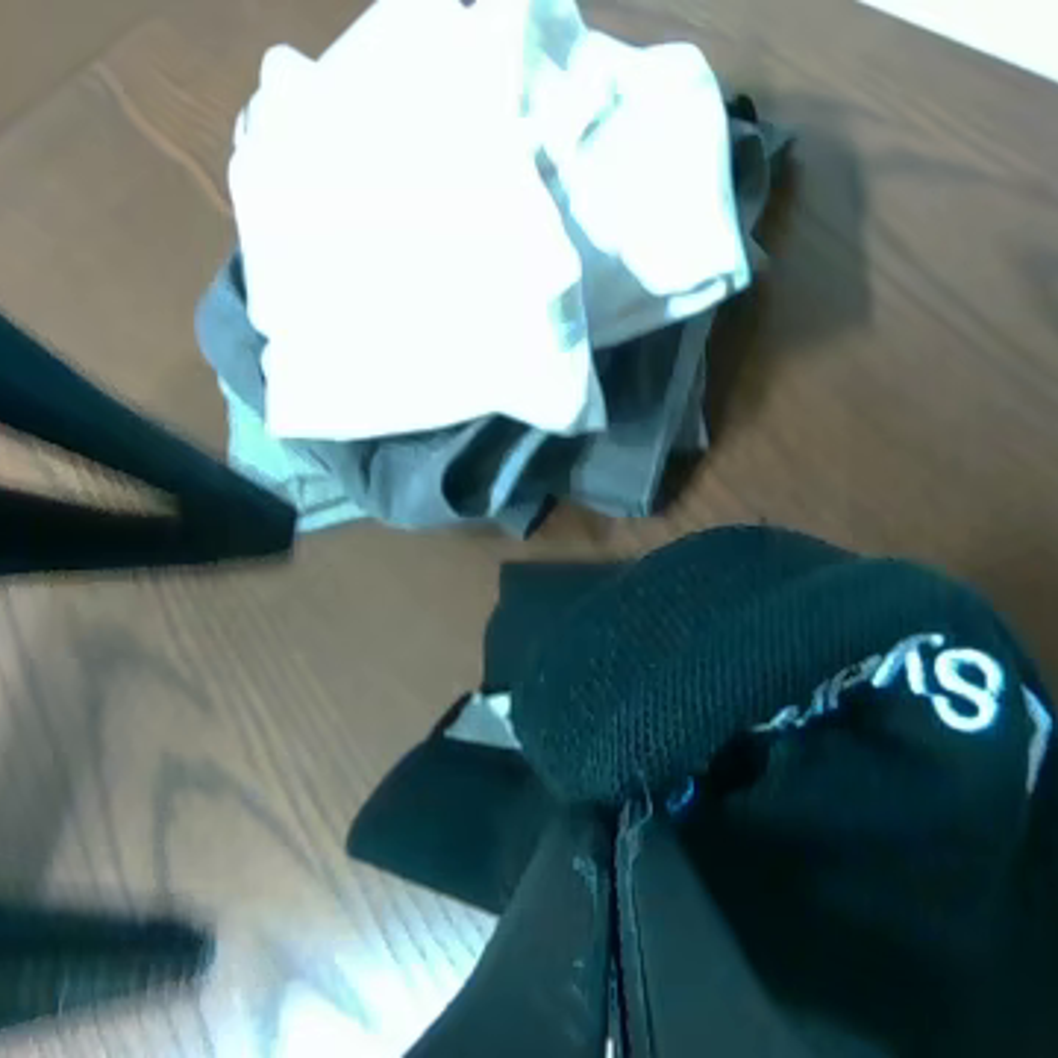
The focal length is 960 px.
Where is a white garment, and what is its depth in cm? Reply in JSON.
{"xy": [483, 186], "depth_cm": 39.0}
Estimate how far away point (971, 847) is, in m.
0.100
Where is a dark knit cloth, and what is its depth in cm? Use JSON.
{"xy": [771, 850], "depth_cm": 9.7}
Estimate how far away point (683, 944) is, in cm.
6.5
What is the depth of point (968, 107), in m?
0.499
